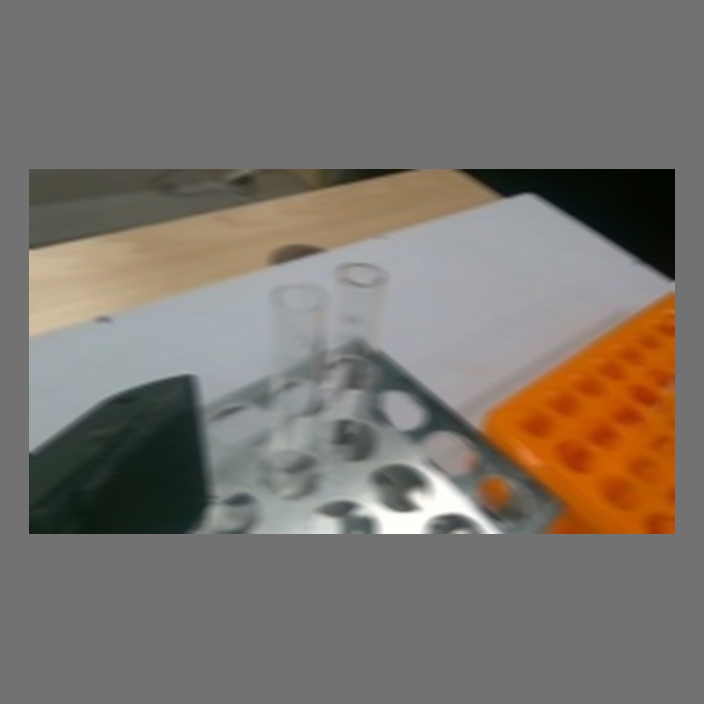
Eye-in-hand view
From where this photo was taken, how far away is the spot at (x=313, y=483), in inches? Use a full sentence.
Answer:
The z-distance from the camera to the spot at (x=313, y=483) is 6.9in.
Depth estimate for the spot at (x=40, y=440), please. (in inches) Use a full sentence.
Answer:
In this image, the depth of the spot at (x=40, y=440) is roughly 10.3in.
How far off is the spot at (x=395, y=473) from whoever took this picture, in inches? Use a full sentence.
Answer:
The spot at (x=395, y=473) is at a depth of 7.2in.
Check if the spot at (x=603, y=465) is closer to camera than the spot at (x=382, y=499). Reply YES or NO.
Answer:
NO.
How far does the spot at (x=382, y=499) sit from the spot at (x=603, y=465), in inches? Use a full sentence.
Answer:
The spot at (x=603, y=465) and the spot at (x=382, y=499) sit about 4.4in from each other.
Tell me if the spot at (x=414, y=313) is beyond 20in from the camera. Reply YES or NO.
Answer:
NO.
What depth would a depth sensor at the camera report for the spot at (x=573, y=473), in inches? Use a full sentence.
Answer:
As far as I can tell, the spot at (x=573, y=473) is 8.9in from the camera.
